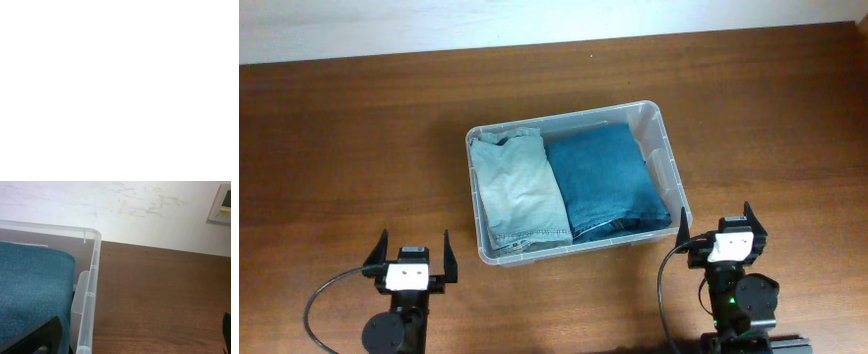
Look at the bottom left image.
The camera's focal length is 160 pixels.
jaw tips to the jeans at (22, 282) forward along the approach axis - 10 cm.
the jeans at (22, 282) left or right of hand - Left.
